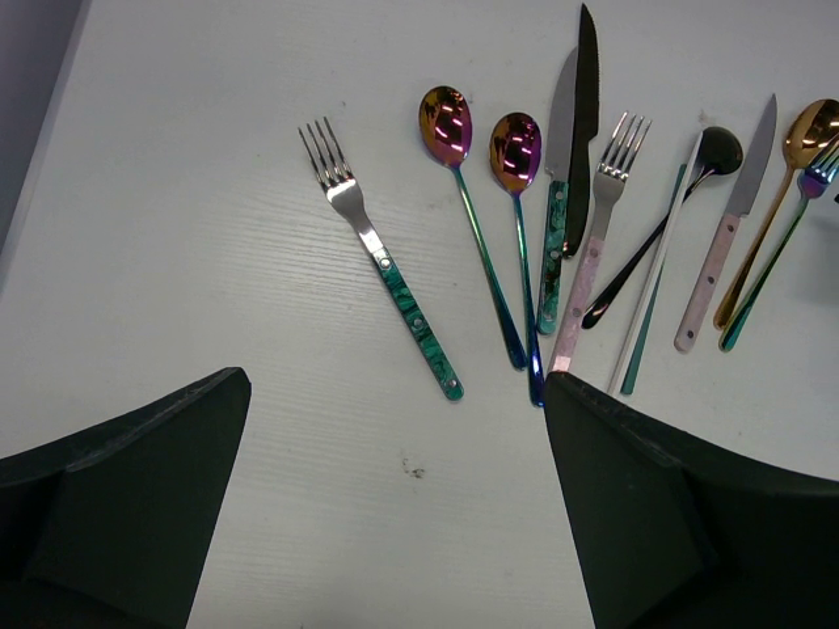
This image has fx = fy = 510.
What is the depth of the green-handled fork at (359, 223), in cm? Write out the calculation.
Physical span ≈ 21.6 cm
Edge pixels: (309, 125), (448, 398)
Span in pixels = sqrt((448 - 309)^2 + (398 - 125)^2) = 306 px
Depth = focal length * physical span / span in pixels = 510 * 21.6 / 306 = 36.0 cm
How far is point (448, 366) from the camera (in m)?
0.34
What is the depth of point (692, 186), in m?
0.39
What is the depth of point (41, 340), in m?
0.32
